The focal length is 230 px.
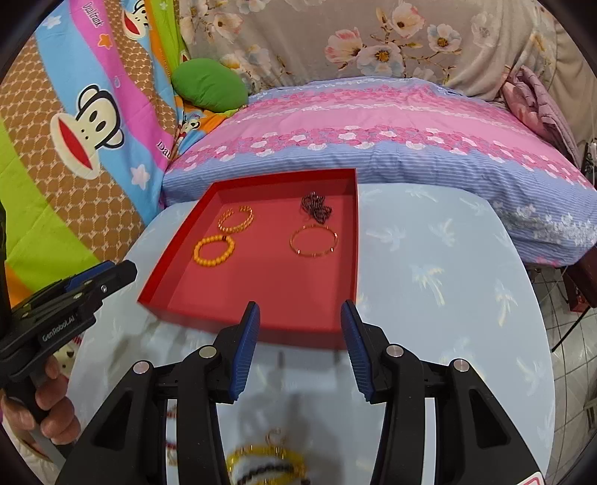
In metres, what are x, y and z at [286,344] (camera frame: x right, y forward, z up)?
(-0.012, 0.204, -0.087)

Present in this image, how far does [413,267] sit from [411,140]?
0.297 metres

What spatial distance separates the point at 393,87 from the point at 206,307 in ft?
3.306

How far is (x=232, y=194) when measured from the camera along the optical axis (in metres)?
0.382

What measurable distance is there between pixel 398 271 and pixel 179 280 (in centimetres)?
28.4

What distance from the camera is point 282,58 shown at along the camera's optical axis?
31.49 inches

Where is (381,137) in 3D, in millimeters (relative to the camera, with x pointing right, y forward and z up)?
(164, 403, 227)

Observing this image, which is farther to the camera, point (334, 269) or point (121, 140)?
point (121, 140)

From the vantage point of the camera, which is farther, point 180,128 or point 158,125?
point 180,128

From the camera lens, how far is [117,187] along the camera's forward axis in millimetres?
355

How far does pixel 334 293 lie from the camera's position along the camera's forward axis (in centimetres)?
23.9

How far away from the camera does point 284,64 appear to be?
2.717 feet

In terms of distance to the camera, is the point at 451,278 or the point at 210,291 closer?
the point at 451,278

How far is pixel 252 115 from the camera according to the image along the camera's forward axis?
68.7 cm

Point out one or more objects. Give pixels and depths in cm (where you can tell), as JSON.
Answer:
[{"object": "thin gold bangle", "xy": [313, 241]}, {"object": "dark bead strand", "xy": [316, 207]}, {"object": "orange bead bracelet", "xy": [213, 250]}, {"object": "gold cuff bracelet", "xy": [236, 219]}, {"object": "red tray", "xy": [175, 261], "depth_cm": 28.7}]

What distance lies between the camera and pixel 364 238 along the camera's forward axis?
281mm

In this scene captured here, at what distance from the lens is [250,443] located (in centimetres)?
14.8

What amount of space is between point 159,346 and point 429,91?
1.118 m
